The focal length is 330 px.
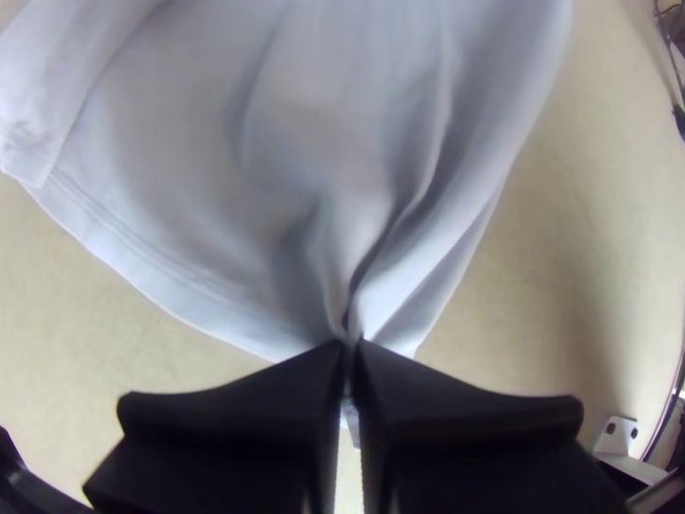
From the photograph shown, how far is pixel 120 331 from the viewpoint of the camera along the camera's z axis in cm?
10.8

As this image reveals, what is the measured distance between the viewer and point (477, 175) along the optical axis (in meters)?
0.129

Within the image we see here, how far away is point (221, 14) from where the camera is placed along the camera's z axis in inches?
4.77

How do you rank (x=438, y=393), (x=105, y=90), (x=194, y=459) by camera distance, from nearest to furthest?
(x=194, y=459)
(x=438, y=393)
(x=105, y=90)

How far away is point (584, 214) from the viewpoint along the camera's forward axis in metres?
0.138

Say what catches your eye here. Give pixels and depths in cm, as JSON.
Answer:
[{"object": "shirt", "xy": [332, 124], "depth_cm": 12.2}]

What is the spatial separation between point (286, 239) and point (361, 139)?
48 millimetres

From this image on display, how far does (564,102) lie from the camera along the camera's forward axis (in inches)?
5.66

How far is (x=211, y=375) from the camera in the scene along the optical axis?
112mm

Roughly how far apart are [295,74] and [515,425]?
0.135m

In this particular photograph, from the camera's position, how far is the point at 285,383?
6.4cm

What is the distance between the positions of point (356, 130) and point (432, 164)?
0.033 m

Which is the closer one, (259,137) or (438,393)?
(438,393)

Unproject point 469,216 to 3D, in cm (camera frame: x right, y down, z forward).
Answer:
(5.2, -1.7, 12.8)

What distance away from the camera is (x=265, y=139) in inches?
4.62

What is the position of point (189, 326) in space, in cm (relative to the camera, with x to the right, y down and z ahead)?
(-5.8, 2.6, 11.2)

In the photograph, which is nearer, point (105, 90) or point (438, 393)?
point (438, 393)

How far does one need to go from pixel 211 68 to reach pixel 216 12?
3.9 centimetres
